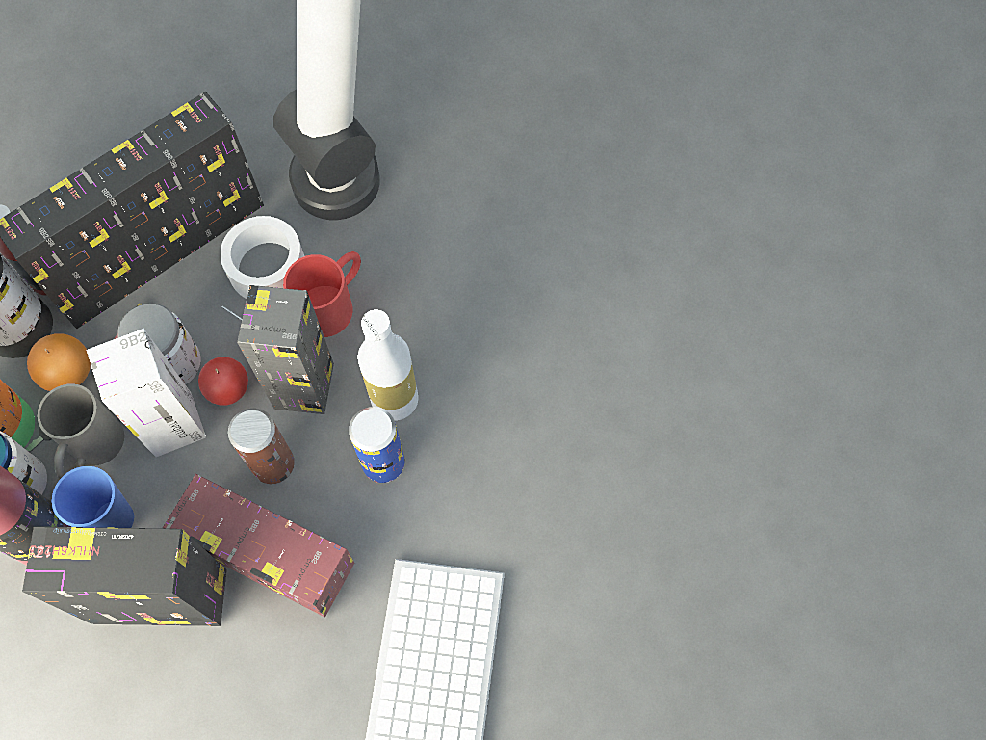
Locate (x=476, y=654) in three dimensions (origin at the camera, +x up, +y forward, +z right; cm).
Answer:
(-32.5, 126.0, -1.9)

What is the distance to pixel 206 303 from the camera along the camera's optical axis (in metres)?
1.448

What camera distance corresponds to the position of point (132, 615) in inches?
48.35

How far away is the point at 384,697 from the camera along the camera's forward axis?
1.243m

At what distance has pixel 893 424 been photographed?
1379 millimetres

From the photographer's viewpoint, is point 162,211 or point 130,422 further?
point 162,211

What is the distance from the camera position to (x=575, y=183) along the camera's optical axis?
1512 mm

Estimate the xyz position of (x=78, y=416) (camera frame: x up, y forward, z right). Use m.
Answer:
(-0.058, 1.371, -0.514)

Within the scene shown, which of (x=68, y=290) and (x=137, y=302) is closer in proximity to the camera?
(x=68, y=290)

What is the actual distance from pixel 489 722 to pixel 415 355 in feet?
1.510

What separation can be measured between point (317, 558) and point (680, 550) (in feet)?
1.407

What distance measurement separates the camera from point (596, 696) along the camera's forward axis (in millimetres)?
1259

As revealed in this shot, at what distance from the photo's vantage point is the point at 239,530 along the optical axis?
1.257m

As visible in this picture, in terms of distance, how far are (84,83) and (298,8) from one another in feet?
1.733

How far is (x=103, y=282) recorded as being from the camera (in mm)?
1396

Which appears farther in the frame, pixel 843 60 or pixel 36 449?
pixel 843 60

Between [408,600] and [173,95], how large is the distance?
2.626ft
